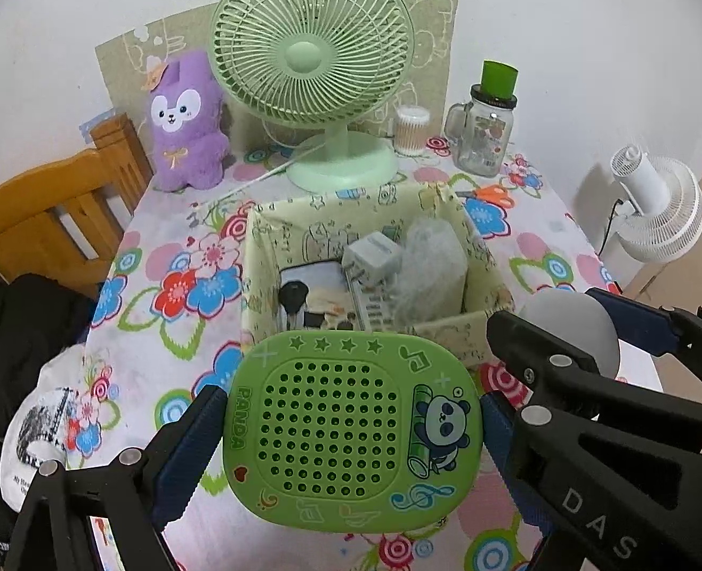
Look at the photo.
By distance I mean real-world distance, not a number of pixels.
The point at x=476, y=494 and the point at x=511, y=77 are 0.50 m apart.
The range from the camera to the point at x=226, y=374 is 0.29 m.
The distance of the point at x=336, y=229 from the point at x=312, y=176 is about 0.18 m.
